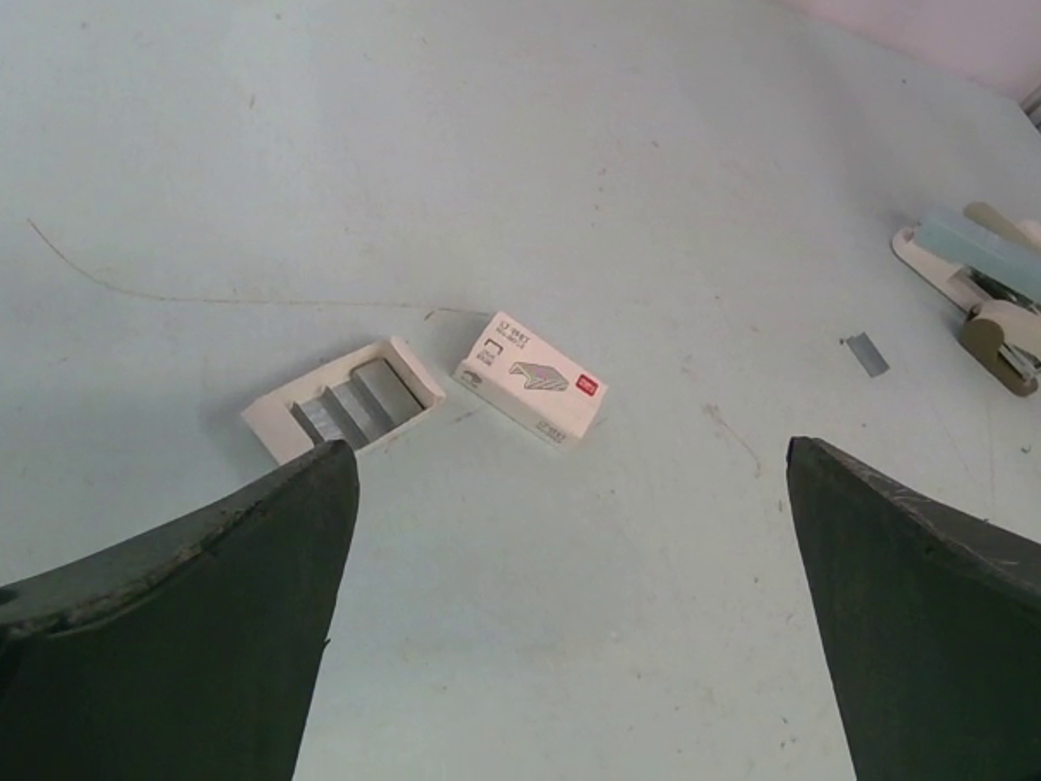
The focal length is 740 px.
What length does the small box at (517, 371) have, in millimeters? About 54 mm.
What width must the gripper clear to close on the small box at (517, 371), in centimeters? It measures about 3.2 cm.
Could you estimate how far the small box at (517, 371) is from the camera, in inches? 11.2 in or so.
